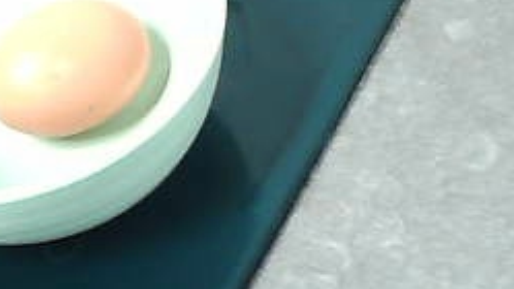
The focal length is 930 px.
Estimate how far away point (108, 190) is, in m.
0.26
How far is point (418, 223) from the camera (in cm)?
29.8
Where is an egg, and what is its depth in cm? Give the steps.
Location: (67, 69)
Endpoints: (38, 9), (96, 125)
Size in the image = √((96 − 38)² + (125 − 9)²) = 130 px
Physical size ≈ 4.3 cm
Distance from the camera = focal length × physical size ÷ size in the image = 930 × 4.3 ÷ 130 = 30.8 cm
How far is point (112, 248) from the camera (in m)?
0.30
